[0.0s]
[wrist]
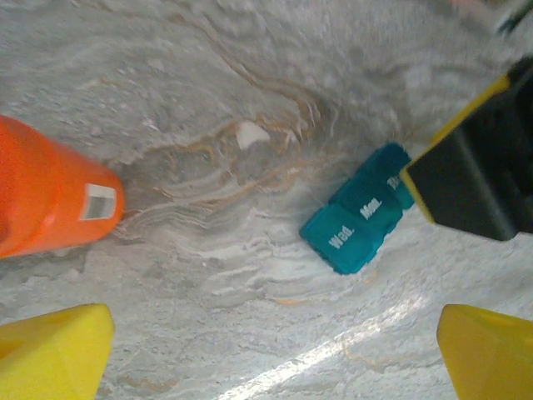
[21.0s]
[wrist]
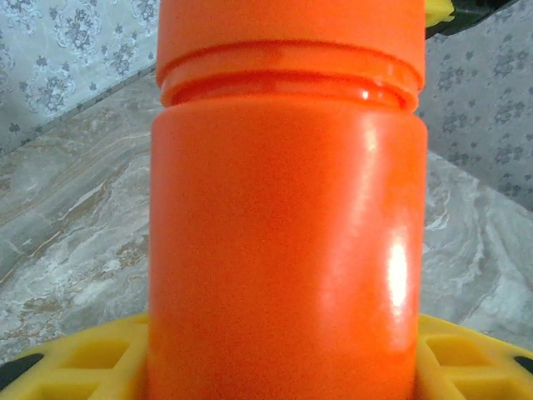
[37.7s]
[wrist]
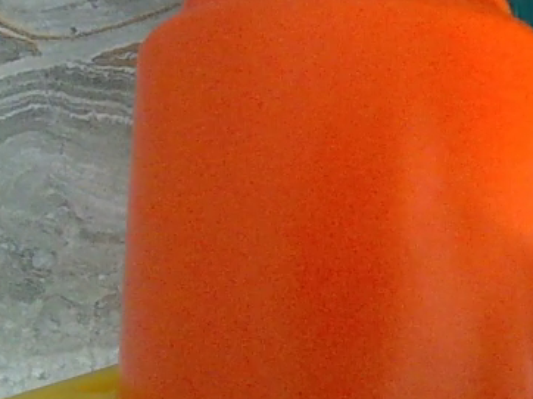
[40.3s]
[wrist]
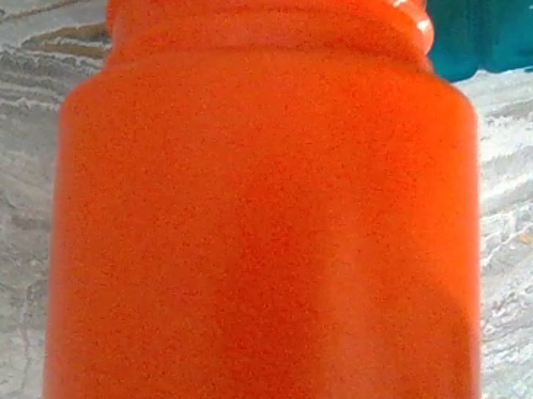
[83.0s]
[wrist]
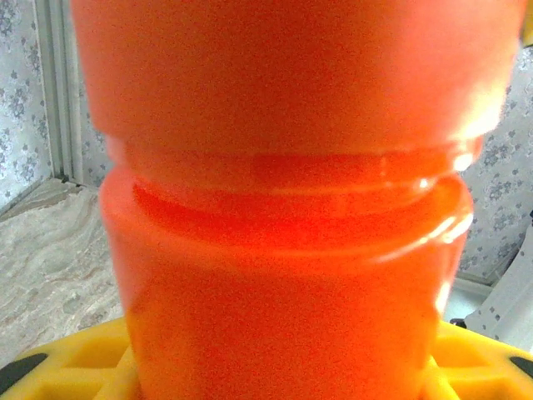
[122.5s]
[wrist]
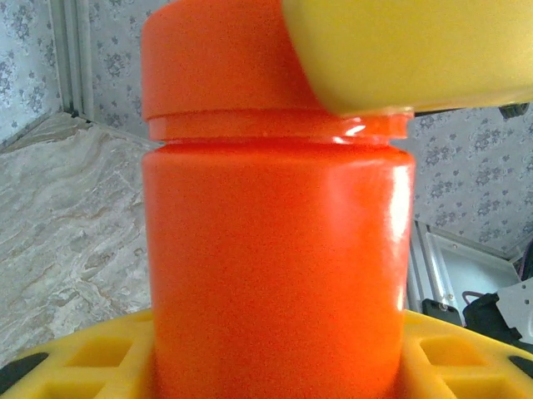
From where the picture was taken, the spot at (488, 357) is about 6.1 cm away.
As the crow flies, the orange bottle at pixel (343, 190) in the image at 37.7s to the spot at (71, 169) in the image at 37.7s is 7.8 cm.
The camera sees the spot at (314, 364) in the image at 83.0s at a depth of 5.1 cm.
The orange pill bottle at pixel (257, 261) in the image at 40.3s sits 5.7 cm from the camera.
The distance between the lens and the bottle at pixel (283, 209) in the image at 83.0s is 4.8 cm.
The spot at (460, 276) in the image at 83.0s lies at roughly 77.8 cm from the camera.
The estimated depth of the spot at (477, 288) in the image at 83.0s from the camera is 75.8 cm.
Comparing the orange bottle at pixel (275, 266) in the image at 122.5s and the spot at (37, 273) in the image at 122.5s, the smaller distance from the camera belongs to the orange bottle at pixel (275, 266) in the image at 122.5s.
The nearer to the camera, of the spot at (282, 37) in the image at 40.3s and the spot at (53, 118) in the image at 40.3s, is the spot at (282, 37) in the image at 40.3s.
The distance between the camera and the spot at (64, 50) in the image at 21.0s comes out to 39.0 cm.
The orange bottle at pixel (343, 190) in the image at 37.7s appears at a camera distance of 5.4 cm.
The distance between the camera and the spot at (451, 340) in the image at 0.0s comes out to 8.6 cm.
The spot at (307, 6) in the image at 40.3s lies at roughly 6.5 cm from the camera.
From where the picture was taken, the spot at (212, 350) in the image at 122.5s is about 5.3 cm away.
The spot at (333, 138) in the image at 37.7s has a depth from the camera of 5.5 cm.
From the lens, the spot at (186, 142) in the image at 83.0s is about 4.5 cm away.
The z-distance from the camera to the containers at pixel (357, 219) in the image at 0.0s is 19.8 cm.
